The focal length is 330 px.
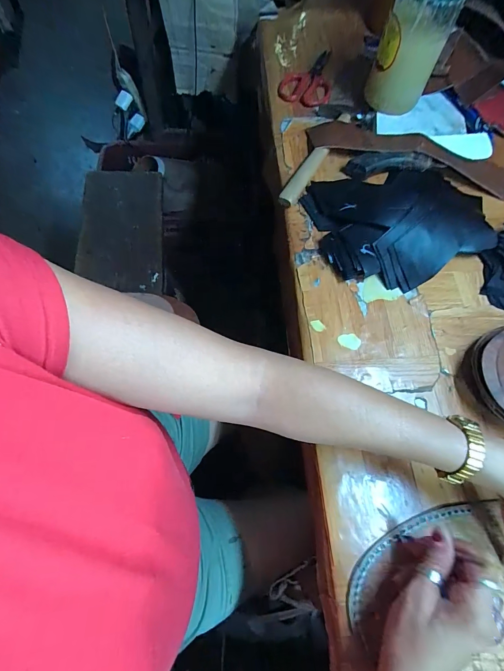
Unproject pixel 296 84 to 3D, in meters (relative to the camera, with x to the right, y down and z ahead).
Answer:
(0.083, -0.474, 0.630)

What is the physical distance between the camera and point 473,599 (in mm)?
245

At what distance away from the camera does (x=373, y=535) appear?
33.0cm

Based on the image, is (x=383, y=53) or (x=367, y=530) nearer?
(x=367, y=530)

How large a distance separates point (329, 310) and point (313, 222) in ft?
0.48

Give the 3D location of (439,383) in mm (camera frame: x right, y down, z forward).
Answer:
(226, 58, 400)

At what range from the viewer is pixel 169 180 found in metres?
1.12

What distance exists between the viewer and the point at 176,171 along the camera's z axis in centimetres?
111.0

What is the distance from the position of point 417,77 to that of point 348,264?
350 millimetres

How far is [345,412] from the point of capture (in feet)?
0.92

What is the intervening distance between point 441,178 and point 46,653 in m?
0.67

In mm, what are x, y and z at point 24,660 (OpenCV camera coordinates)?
(-107, 154, 154)

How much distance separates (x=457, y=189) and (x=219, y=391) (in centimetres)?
51.2

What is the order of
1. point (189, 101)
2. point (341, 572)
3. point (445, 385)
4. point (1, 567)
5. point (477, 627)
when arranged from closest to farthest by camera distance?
point (1, 567)
point (477, 627)
point (341, 572)
point (445, 385)
point (189, 101)

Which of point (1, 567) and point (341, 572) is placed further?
point (341, 572)

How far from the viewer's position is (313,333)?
41.9 cm

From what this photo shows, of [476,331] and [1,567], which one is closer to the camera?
[1,567]

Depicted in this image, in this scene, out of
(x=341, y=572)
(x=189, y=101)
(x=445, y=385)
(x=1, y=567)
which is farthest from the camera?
(x=189, y=101)

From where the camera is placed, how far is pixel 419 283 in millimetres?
451

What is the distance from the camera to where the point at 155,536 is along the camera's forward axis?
0.805 feet

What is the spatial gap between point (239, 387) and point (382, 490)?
0.661 ft

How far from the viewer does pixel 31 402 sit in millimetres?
181

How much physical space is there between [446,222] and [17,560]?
0.57m
